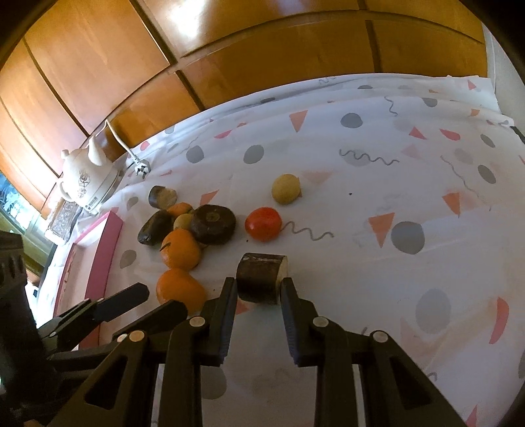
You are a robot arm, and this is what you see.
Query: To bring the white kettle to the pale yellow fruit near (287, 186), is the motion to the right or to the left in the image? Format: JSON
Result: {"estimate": "right"}
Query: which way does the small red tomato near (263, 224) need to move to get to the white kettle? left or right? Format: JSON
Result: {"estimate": "left"}
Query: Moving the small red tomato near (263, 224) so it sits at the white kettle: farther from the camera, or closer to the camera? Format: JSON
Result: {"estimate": "farther"}
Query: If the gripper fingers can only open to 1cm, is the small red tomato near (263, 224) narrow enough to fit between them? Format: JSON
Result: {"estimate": false}
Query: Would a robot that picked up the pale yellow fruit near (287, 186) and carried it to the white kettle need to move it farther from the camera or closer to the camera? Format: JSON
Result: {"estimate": "farther"}
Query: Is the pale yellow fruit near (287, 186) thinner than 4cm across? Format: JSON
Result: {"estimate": true}
